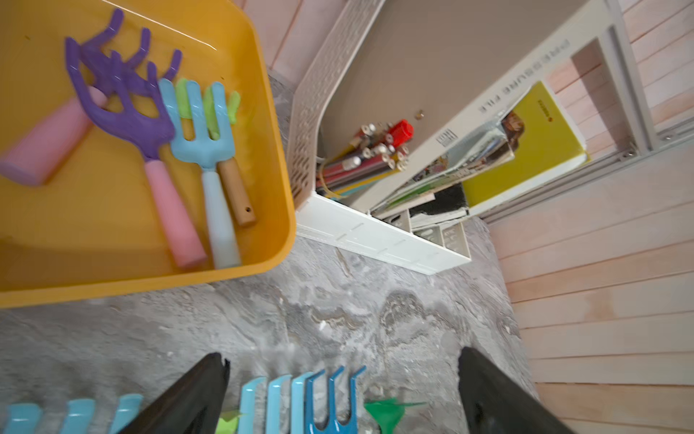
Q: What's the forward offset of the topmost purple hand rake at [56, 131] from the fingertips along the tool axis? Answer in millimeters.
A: That'd be 153 mm.
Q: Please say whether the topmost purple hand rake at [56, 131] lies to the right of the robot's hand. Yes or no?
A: no
